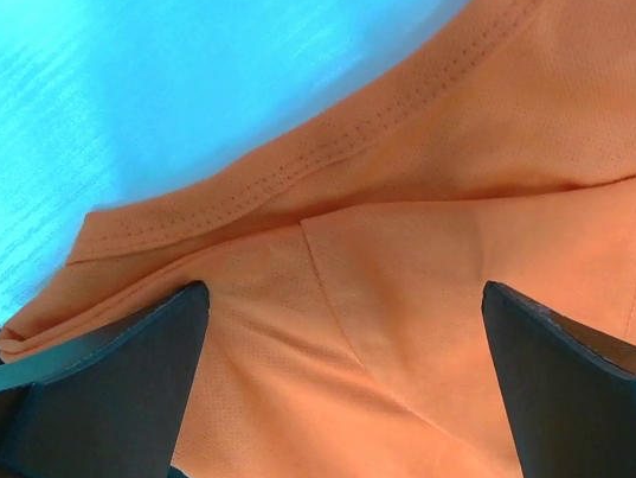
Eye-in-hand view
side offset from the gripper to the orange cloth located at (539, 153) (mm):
63 right
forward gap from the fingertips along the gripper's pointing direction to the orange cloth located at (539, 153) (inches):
1.1
